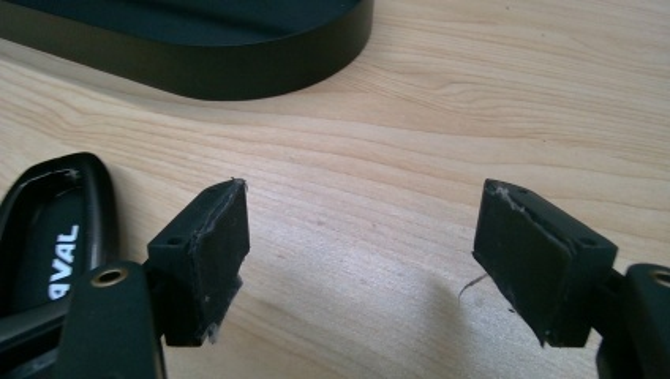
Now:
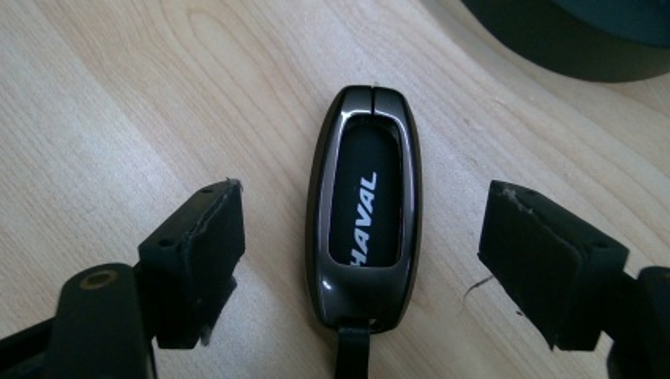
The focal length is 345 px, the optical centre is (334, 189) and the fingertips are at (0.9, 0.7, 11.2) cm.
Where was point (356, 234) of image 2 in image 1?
[52, 289]
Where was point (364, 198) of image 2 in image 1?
[61, 252]
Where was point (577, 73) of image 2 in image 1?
[269, 92]
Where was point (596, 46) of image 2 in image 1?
[240, 58]
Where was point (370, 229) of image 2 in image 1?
[70, 279]
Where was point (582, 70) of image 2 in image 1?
[267, 88]
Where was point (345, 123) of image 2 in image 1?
[20, 193]
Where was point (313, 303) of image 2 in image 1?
out of view
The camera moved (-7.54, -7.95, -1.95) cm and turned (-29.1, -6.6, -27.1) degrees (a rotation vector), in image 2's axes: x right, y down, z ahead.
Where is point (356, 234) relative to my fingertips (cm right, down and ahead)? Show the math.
Match in image 1: (52, 289)
Lens distortion: small
With the camera's turn undone = (52, 289) rotated by (29.1, 6.6, 27.1) degrees = (121, -16)
Disparity in y = -16 − 234 = -250 px
Pixels from centre = -16 − 189 = -205 px
Depth = (focal length × move down − pixels from centre × move ahead) ÷ disparity = (345 × (-7.95) − (-205) × (-1.95)) ÷ (-250) = (-2742.75 − 399.75) ÷ (-250) = -3142.5 ÷ (-250) = 12.6 cm
Right of the camera = (x − centre x) × depth ÷ focal length = (356 − 334) × 12.6 ÷ 345 = 0.8 cm
Down from the camera = (y − centre y) × depth ÷ focal length = (234 − 189) × 12.6 ÷ 345 = 1.6 cm
From the fingertips = (right, down, depth) − fingertips = (0.8, 1.6, 12.6) − (0.9, 0.7, 11.2) = (-0.1, 0.9, 1.4) cm
Would the fingertips close on that exact spot? maybe
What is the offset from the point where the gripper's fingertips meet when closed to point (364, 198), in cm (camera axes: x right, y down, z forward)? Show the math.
Match in image 1: (61, 252)
Lens distortion: small
With the camera's turn undone = (61, 252) rotated by (29.1, 6.6, 27.1) degrees = (133, -53)
Disparity in y = -53 − 198 = -251 px
Pixels from centre = -53 − 189 = -242 px
Depth = (focal length × move down − pixels from centre × move ahead) ÷ disparity = (345 × (-7.95) − (-242) × (-1.95)) ÷ (-251) = (-2742.75 − 471.9) ÷ (-251) = -3214.65 ÷ (-251) = 12.8 cm
Right of the camera = (x − centre x) × depth ÷ focal length = (364 − 334) × 12.8 ÷ 345 = 1.1 cm
Down from the camera = (y − centre y) × depth ÷ focal length = (198 − 189) × 12.8 ÷ 345 = 0.3 cm
From the fingertips = (right, down, depth) − fingertips = (1.1, 0.3, 12.8) − (0.9, 0.7, 11.2) = (0.2, -0.4, 1.6) cm
Would the fingertips close on that exact spot? no
